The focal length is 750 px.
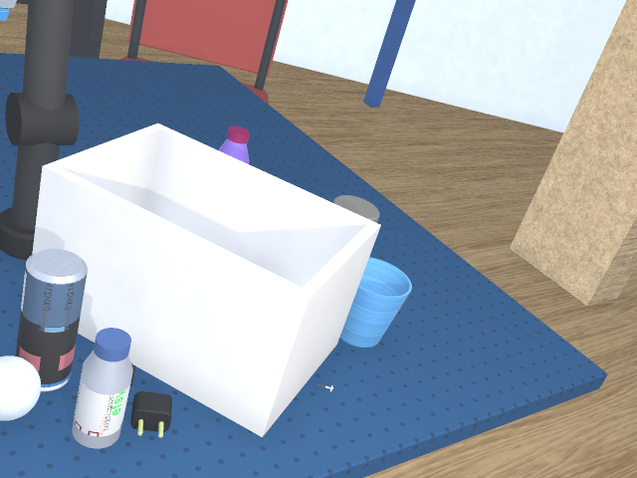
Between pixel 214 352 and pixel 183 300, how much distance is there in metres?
0.059

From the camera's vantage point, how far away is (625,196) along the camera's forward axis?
251.1 centimetres

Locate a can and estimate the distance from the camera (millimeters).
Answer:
[51,314], 660 millimeters

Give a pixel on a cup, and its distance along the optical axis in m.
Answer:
[373, 307], 0.880 m

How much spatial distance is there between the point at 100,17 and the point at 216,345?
1531 millimetres

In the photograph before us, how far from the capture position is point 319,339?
2.607 feet

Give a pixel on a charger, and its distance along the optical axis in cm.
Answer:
[151, 412], 69.3 cm

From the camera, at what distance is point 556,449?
1.919 meters

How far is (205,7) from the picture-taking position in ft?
6.968

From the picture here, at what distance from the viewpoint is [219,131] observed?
1.383 m

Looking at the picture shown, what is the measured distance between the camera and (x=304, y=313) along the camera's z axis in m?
0.671

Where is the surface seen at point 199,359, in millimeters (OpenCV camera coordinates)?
(-118, 120, 739)

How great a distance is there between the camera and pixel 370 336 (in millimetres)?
910

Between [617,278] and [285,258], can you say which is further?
[617,278]

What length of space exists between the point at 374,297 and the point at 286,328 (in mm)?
211

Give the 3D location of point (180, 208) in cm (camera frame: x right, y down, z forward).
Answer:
(-17.0, -3.7, 91.9)

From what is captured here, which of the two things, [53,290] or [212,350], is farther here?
[212,350]

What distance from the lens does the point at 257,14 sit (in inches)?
84.51

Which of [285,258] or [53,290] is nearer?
[53,290]

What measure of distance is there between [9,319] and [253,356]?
0.276 m
